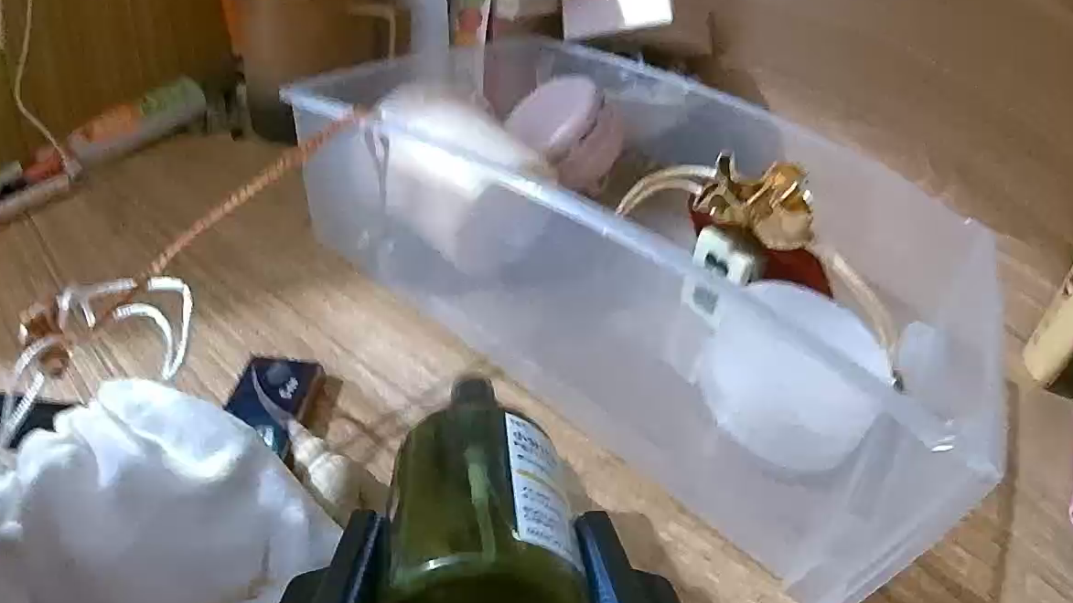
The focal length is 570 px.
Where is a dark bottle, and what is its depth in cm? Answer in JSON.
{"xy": [486, 596], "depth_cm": 8.9}
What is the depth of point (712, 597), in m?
0.134
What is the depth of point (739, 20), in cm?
26.7
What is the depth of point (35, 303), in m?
0.201
